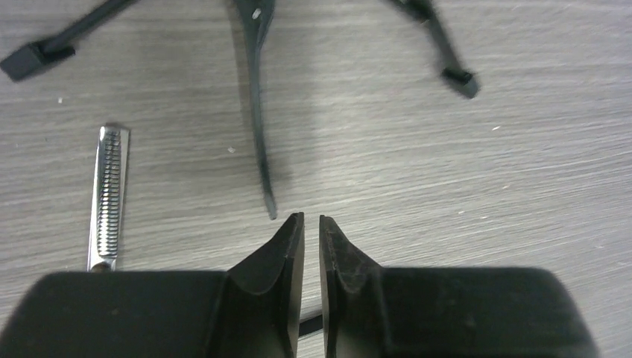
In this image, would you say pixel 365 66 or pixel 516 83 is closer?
pixel 365 66

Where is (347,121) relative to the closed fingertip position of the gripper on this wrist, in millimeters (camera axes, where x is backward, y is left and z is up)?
(-15, -19, 48)

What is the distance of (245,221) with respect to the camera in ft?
0.56

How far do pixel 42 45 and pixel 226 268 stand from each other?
12.7 centimetres

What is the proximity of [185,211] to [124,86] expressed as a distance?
6.3cm

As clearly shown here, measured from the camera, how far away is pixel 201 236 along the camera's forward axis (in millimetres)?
169

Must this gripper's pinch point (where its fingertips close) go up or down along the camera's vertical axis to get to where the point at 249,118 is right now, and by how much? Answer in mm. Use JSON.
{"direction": "up", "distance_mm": 47}

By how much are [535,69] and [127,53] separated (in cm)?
20.9

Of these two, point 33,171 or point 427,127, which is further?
point 427,127

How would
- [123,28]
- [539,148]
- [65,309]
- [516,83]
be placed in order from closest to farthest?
[65,309] < [123,28] < [516,83] < [539,148]

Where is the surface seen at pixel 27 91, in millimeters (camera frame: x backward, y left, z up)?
(-123, 111, 34)

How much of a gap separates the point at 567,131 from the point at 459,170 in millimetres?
83

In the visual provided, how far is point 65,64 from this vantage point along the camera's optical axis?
123 mm

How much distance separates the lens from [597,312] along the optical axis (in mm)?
324

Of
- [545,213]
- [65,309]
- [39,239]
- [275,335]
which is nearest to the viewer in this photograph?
[65,309]

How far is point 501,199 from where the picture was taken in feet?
0.72

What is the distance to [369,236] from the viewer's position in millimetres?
200

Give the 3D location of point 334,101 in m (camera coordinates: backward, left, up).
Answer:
(-0.158, -0.009, 0.039)

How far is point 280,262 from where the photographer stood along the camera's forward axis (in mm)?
87

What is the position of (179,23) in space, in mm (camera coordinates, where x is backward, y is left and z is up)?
(-127, 54, 62)

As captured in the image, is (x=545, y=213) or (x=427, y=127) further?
(x=545, y=213)

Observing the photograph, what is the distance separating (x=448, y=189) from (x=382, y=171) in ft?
0.17

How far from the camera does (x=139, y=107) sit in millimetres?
136

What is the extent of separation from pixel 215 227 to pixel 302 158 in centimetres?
5.9

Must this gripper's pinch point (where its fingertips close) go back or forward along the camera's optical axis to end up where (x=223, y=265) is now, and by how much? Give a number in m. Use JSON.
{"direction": "forward", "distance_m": 0.030}

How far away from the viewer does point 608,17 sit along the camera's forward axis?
7.16 inches

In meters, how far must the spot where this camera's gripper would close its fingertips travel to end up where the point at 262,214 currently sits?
0.04
